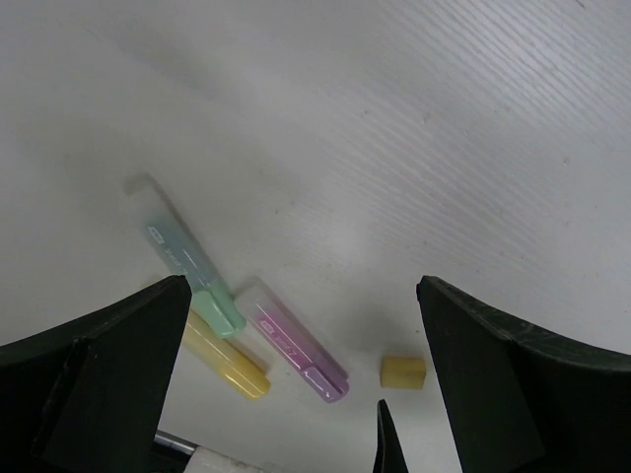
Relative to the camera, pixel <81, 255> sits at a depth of 261 millimetres.
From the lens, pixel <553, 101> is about 209 millimetres away.
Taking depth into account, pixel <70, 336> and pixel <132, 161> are 169 millimetres apart.
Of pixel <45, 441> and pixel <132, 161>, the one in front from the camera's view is pixel <45, 441>.
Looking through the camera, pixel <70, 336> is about 86 millimetres away.
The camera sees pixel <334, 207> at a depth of 241 millimetres.
